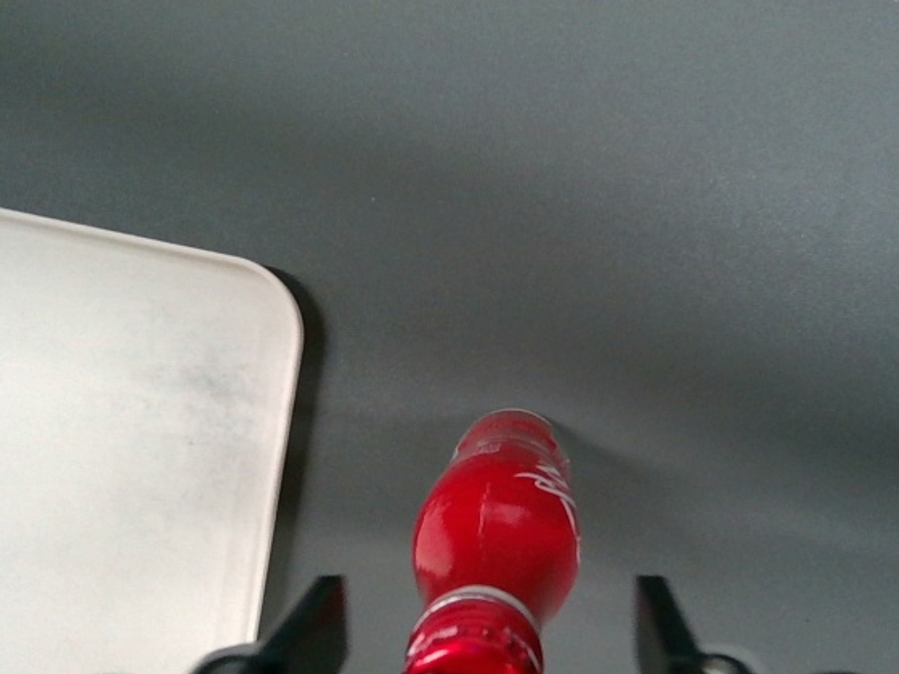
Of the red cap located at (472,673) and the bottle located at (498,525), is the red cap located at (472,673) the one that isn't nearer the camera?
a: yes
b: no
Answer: b
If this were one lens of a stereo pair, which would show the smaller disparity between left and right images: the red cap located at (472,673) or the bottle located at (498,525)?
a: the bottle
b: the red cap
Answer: a
